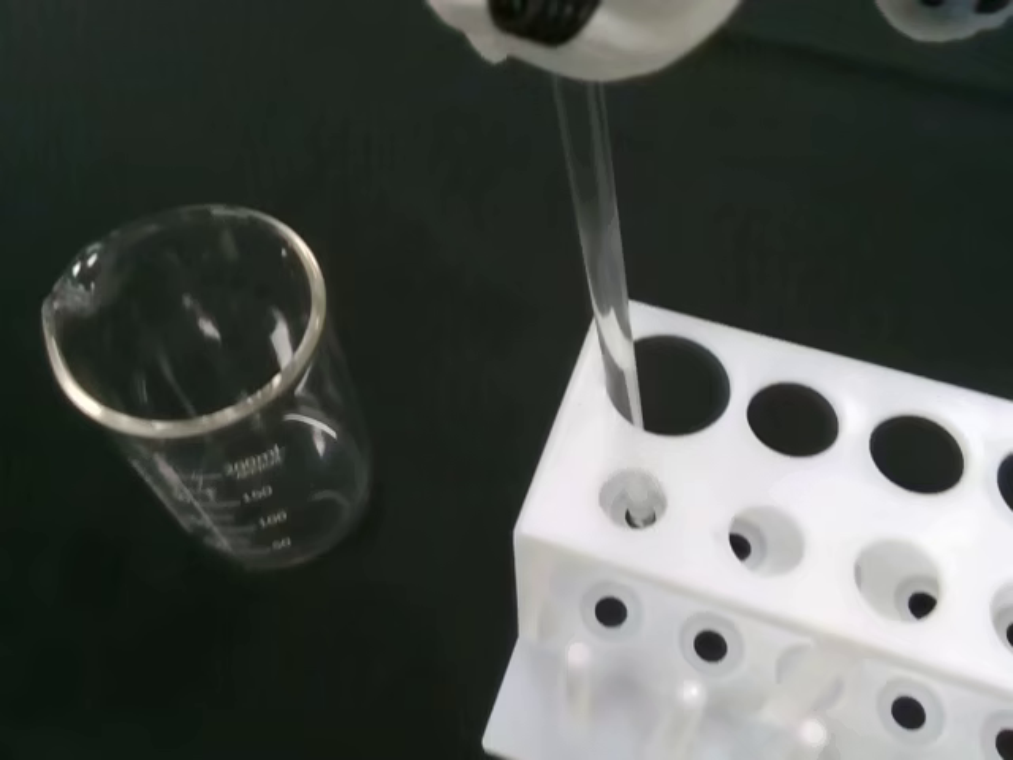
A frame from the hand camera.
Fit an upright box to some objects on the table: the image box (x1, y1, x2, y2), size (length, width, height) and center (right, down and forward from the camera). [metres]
- clear glass beaker: [43, 206, 370, 568]; [0.068, 0.065, 0.096]; [-0.078, 0.008, 0.282] m

